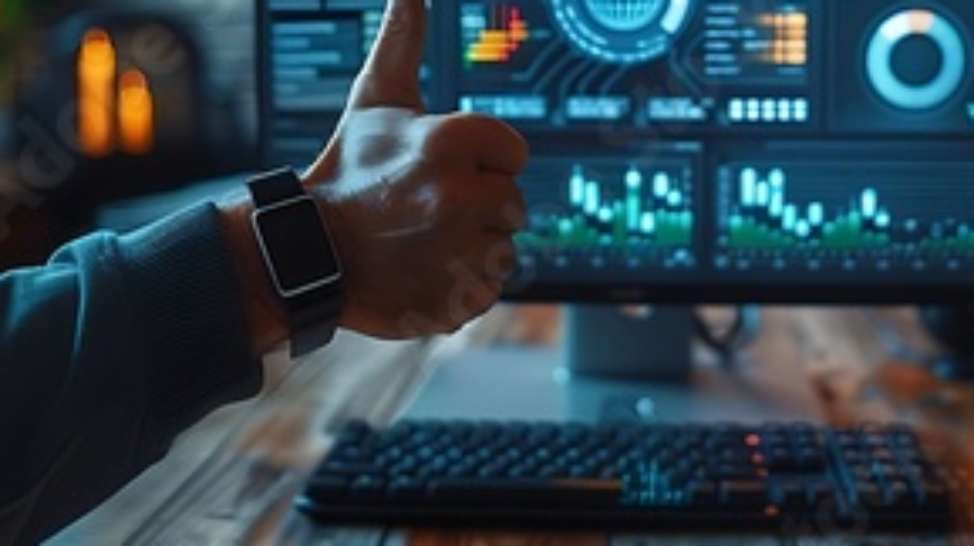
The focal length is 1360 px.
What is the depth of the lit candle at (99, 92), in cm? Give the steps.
Endpoints: (96, 27), (96, 157)
Physical span ≈ 27.8 cm
Span in pixels = 157 - 27 = 130 px
Depth = focal length × physical span / span in pixels = 1360 × 27.8 / 130 = 290.8 cm
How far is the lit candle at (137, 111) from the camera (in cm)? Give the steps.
Endpoints: (135, 67), (135, 155)
Physical span ≈ 19.0 cm
Span in pixels = 155 - 67 = 88 px
Depth = focal length × physical span / span in pixels = 1360 × 19.0 / 88 = 293.6 cm
